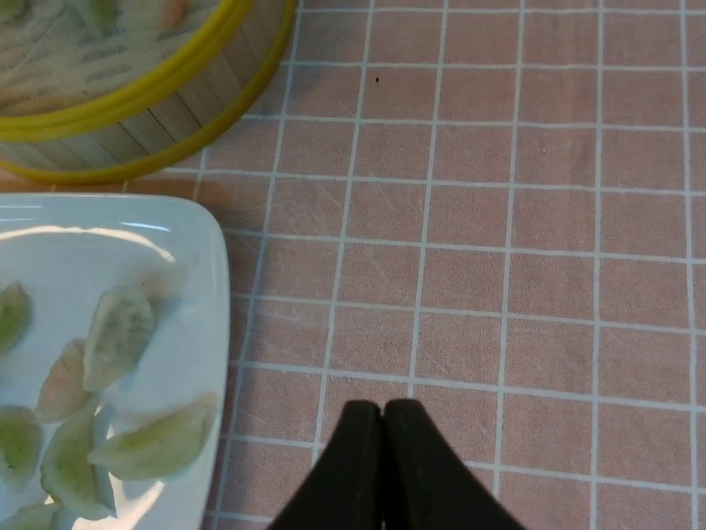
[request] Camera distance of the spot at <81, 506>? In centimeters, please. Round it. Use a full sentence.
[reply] From the viewpoint of this photo, the spot at <81, 506> is 35 centimetres away.
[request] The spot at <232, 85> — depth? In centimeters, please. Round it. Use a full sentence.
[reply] From the look of it, the spot at <232, 85> is 41 centimetres from the camera.
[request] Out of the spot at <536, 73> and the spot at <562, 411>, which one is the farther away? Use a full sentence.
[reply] Given the spot at <536, 73> and the spot at <562, 411>, the farther one from the lens is the spot at <536, 73>.
